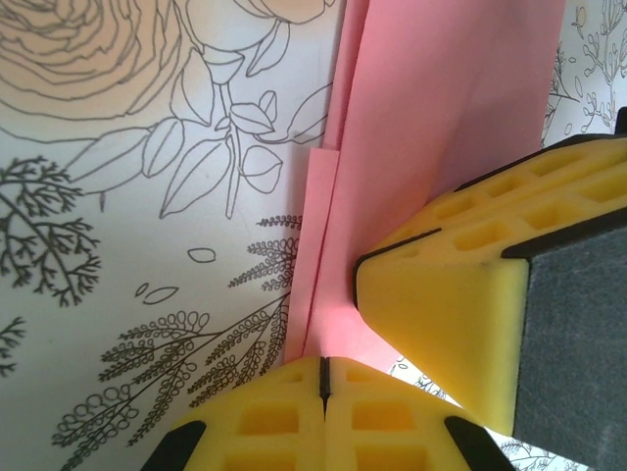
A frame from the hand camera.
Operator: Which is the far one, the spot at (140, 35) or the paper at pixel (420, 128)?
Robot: paper at pixel (420, 128)
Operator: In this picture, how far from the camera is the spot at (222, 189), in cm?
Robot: 7.3
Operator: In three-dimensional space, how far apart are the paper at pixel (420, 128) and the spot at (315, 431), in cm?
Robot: 7.6
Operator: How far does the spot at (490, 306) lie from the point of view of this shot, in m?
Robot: 0.062
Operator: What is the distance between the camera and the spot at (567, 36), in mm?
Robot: 142
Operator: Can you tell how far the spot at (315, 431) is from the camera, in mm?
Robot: 61
